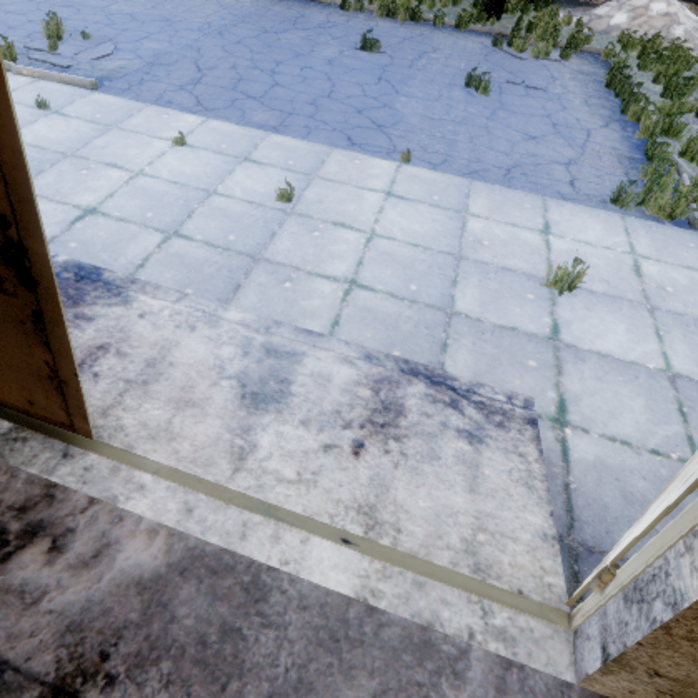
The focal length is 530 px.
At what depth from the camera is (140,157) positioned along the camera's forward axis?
21.3 ft

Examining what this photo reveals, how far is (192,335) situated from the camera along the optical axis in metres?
4.33

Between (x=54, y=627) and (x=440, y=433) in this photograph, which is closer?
(x=54, y=627)

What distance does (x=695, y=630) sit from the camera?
2282 mm

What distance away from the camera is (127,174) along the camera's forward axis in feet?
20.2

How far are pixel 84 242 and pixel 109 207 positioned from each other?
697 millimetres

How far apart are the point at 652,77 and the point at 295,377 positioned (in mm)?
13004

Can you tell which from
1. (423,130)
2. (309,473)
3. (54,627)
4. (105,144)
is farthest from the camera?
(423,130)

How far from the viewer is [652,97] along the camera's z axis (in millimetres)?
11345

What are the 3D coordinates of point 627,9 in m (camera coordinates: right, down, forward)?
(8.10, -10.03, 15.34)

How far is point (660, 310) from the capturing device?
19.3 ft

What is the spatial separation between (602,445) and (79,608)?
376 cm

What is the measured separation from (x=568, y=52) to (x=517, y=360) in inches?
435

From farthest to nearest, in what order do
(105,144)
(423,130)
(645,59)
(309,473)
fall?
(645,59) → (423,130) → (105,144) → (309,473)

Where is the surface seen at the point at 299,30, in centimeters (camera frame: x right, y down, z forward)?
(-119, -751, 1165)

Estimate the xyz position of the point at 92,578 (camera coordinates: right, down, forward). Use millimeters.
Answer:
(-1302, 1136, 2727)

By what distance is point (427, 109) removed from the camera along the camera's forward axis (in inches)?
359

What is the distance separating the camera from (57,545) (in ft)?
9.17

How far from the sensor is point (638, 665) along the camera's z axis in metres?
2.58

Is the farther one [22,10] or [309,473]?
[22,10]

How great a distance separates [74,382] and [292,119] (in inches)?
255

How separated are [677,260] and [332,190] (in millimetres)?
4195

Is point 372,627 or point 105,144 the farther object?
point 105,144
